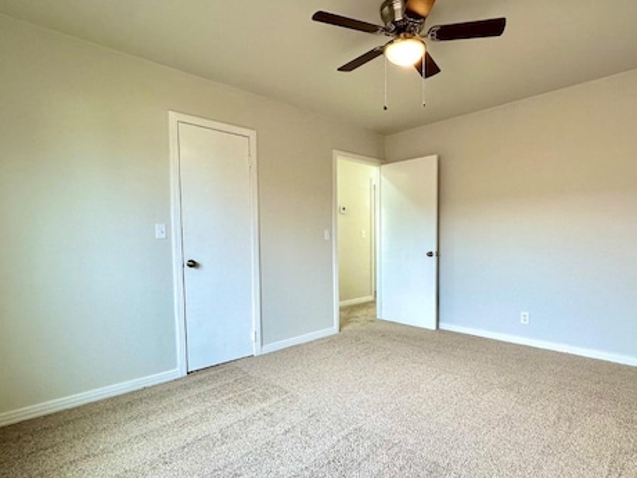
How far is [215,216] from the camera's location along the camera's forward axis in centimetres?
318

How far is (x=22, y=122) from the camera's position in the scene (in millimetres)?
2434

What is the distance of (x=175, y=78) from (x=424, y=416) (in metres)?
3.11

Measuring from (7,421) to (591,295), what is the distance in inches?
175

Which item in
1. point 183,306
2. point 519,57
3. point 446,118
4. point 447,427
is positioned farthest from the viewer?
point 446,118

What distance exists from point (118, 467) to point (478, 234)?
3570 mm

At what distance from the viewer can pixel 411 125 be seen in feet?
14.0

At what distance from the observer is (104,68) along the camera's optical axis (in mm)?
2712

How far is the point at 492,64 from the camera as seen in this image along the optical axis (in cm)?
263

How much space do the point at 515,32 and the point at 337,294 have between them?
9.61ft

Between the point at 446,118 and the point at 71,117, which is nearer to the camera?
the point at 71,117

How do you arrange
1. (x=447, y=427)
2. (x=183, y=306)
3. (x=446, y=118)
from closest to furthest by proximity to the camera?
(x=447, y=427), (x=183, y=306), (x=446, y=118)

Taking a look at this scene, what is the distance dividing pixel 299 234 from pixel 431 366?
73.2 inches

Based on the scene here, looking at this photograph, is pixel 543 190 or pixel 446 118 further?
pixel 446 118

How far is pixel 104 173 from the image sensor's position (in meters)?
2.69

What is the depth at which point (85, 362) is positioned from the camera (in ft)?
8.47

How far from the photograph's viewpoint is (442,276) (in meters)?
4.04

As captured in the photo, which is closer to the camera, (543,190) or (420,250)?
(543,190)

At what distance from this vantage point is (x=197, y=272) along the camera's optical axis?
307 centimetres

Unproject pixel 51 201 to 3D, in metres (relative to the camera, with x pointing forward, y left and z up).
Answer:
(2.50, 1.69, 0.23)

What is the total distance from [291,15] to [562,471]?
9.38 feet

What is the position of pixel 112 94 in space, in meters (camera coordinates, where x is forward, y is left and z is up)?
(2.74, 1.43, 1.01)

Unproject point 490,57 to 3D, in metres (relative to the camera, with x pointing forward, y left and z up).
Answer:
(2.53, -1.29, 1.33)
